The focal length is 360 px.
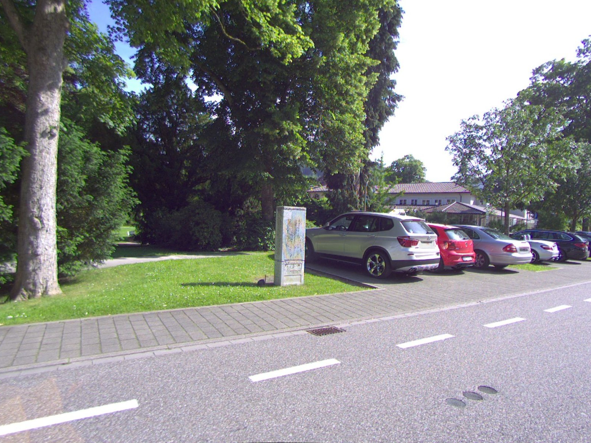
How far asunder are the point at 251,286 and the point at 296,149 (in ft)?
32.8

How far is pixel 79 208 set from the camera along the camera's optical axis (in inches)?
325

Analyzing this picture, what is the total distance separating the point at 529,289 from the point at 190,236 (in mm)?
15158

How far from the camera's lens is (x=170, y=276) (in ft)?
26.7

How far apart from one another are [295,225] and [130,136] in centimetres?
1987

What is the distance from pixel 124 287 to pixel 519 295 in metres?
8.30

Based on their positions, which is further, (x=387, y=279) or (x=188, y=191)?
(x=188, y=191)

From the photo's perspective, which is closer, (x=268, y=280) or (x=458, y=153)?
(x=268, y=280)

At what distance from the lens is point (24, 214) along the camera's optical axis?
6351mm

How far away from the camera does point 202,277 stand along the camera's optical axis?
8.01 meters

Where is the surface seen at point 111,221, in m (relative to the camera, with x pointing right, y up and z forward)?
(-4.28, 0.00, 8.30)

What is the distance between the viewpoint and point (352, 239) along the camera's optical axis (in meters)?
10.1

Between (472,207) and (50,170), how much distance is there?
59453 mm

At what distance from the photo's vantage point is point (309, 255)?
11.4 meters

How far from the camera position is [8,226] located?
262 inches

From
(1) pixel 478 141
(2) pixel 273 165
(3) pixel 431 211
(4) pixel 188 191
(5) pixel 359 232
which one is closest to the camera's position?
(5) pixel 359 232

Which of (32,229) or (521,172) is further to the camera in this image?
(521,172)

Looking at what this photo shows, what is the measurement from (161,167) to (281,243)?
1962 cm

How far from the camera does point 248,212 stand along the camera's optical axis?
22870 mm

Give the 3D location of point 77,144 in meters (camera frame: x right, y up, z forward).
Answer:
(-4.34, 1.46, 7.08)

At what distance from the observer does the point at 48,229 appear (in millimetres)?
6612

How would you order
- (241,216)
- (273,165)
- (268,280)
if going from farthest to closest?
(241,216)
(273,165)
(268,280)

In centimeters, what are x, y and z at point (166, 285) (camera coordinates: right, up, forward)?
(-258, -122, 717)
